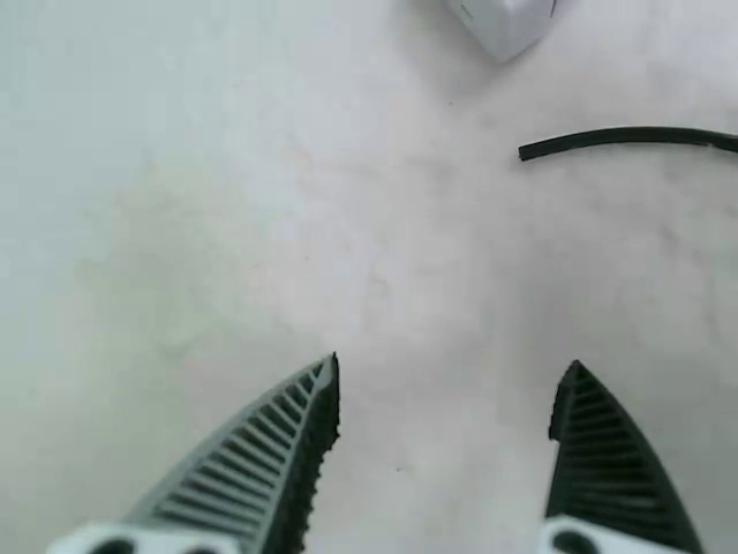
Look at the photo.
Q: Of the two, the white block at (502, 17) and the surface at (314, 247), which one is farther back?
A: The surface at (314, 247) is further.
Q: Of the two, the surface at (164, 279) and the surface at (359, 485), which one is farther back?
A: The surface at (164, 279) is further.
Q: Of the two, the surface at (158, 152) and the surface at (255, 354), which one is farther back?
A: The surface at (158, 152) is further.
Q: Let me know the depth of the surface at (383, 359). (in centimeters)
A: 16.6 centimetres, roughly.
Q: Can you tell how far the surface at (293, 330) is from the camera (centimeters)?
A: Around 17.6 centimetres.
